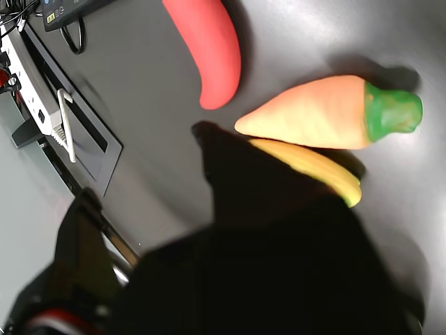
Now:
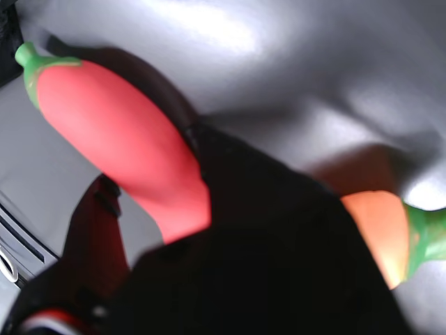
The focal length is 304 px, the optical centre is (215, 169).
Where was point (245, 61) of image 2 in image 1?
out of view
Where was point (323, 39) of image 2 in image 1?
out of view
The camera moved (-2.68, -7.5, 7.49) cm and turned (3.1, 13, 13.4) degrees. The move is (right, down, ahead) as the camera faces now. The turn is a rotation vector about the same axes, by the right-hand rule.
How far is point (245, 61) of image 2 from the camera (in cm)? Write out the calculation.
Match in image 1: out of view, so can't triangulate
Estimated depth ≈ 6.7 cm
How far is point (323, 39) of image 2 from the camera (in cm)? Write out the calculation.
Match in image 1: out of view, so can't triangulate
Estimated depth ≈ 5.8 cm
